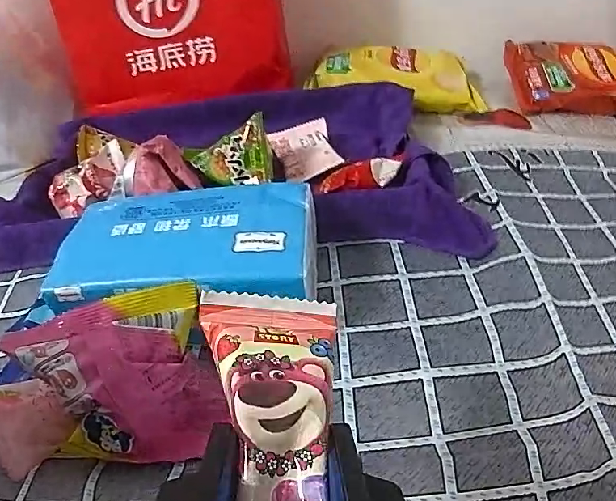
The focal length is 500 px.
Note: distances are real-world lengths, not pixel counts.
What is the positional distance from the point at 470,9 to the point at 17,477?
0.64 meters

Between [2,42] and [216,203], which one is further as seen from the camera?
[2,42]

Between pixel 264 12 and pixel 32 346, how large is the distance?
372 mm

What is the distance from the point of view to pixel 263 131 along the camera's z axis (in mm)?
366

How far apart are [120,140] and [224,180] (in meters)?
0.11

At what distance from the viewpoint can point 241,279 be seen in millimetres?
248

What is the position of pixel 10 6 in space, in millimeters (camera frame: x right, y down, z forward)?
(-336, -296, 454)

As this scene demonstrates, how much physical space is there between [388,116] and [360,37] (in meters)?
0.20

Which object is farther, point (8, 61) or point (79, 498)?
point (8, 61)

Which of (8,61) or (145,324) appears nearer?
(145,324)

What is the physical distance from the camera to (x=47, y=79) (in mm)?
487

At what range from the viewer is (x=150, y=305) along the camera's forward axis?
0.24 metres

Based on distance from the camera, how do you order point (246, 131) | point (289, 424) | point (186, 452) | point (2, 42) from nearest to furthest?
point (289, 424)
point (186, 452)
point (246, 131)
point (2, 42)

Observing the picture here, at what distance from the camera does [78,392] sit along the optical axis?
0.647 feet

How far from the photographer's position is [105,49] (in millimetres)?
465

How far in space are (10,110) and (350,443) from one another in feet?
1.74

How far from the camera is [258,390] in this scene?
0.11 m

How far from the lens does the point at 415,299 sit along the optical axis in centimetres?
29.9

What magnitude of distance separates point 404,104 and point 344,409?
29.2 cm

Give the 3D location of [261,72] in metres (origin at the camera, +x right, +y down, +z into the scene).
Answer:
(-0.045, -0.181, 0.482)

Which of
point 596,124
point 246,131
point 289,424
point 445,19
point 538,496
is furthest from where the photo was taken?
point 445,19

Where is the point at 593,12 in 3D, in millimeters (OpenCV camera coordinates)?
(373, -322, 522)

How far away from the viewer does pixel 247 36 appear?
1.503ft
